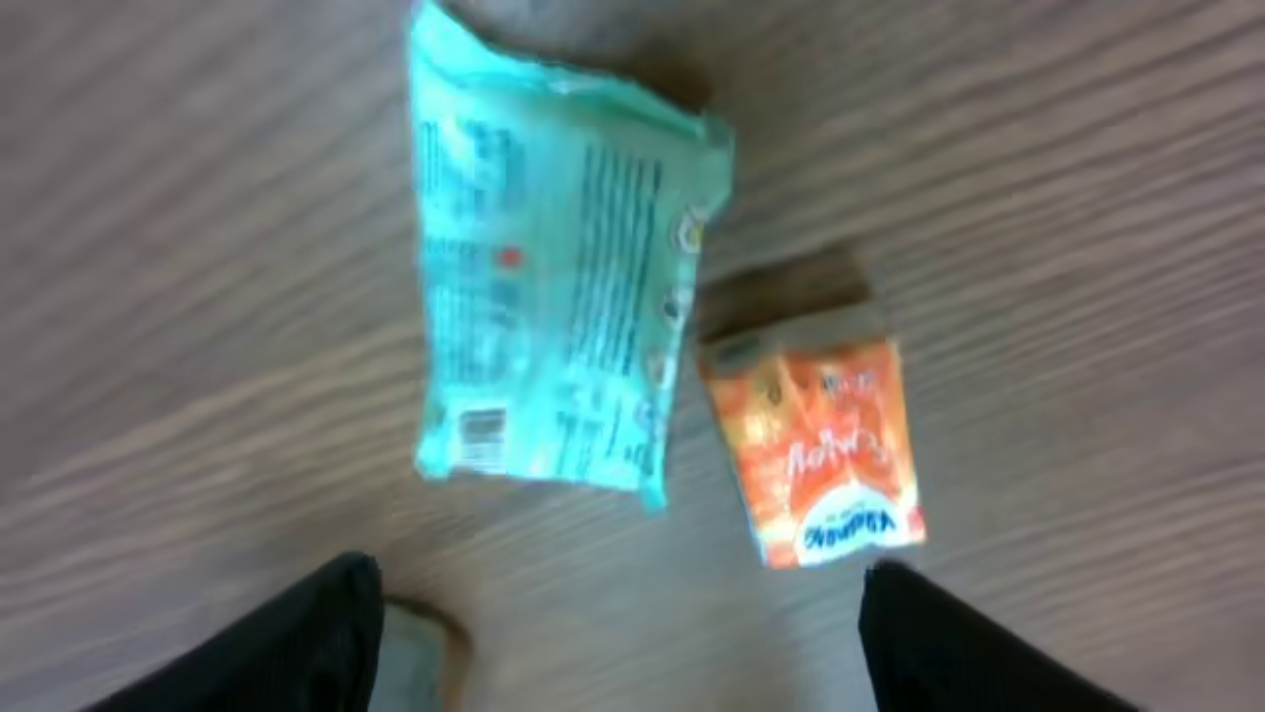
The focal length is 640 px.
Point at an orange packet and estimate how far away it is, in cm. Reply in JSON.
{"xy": [815, 453], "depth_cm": 18.0}
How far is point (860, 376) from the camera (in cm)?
17.1
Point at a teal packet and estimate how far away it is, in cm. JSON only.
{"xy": [564, 287], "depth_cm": 15.5}
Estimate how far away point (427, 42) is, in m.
0.134
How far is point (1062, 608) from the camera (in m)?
0.244
